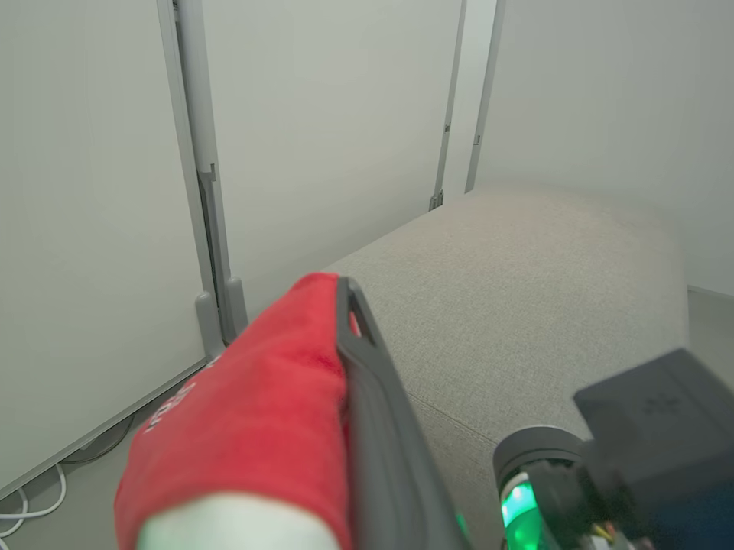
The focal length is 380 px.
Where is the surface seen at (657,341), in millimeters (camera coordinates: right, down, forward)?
(384, 88, 509)

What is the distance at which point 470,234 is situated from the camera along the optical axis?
2.506 feet

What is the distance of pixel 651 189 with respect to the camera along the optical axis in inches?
45.14

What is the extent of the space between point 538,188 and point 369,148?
0.566 meters

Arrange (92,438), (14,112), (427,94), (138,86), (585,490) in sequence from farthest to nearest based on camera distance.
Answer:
(427,94) → (92,438) → (138,86) → (14,112) → (585,490)

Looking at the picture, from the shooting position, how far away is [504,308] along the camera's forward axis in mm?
535

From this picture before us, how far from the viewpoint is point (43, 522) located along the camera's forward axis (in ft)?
1.855

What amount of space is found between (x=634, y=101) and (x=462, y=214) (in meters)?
0.672

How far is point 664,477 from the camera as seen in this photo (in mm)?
64

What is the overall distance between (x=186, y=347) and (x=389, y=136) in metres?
0.833

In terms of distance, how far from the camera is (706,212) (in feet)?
3.624

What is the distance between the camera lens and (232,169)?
0.725 metres

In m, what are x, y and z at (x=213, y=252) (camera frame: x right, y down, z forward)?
(-0.319, -0.047, 0.759)

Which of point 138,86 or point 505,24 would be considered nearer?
point 138,86

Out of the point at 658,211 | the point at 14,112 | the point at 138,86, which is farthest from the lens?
the point at 658,211

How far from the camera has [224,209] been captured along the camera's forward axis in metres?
0.740

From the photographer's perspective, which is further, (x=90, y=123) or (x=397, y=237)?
(x=397, y=237)

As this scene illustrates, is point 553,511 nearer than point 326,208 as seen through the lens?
Yes

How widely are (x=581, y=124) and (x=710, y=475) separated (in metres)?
1.369

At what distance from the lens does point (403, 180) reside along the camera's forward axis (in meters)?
1.318

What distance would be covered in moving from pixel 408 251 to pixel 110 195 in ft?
1.659

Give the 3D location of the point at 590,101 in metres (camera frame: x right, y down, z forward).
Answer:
(0.677, -0.525, 1.137)

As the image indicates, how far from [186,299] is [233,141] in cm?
32.9
